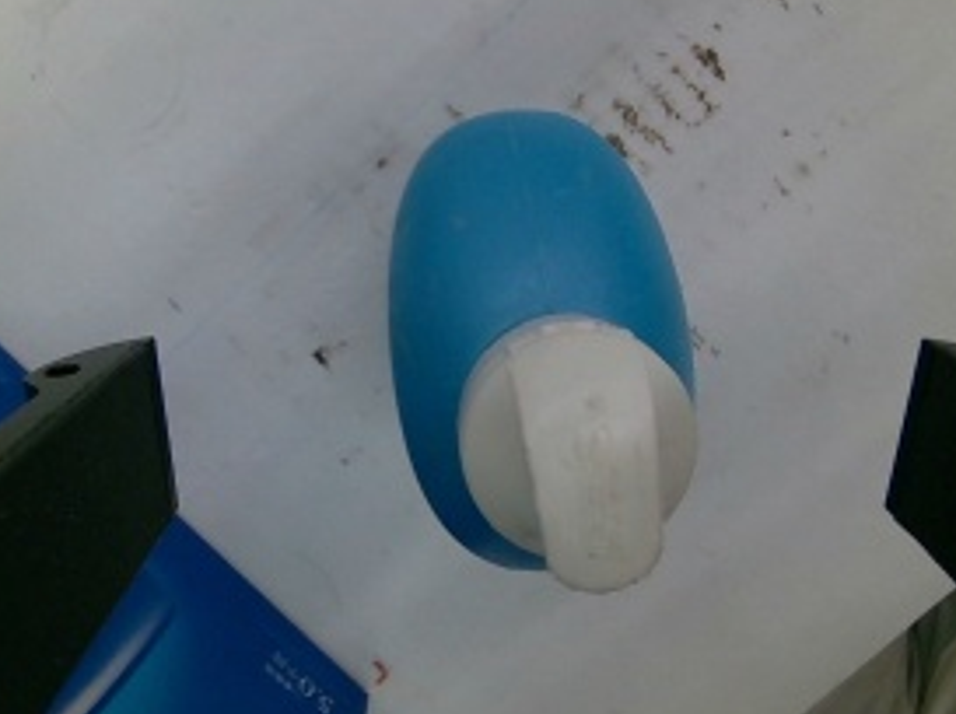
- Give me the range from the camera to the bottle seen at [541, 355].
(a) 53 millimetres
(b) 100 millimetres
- (b) 100 millimetres
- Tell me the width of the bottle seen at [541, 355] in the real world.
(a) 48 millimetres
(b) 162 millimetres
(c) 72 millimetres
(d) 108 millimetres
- (a) 48 millimetres
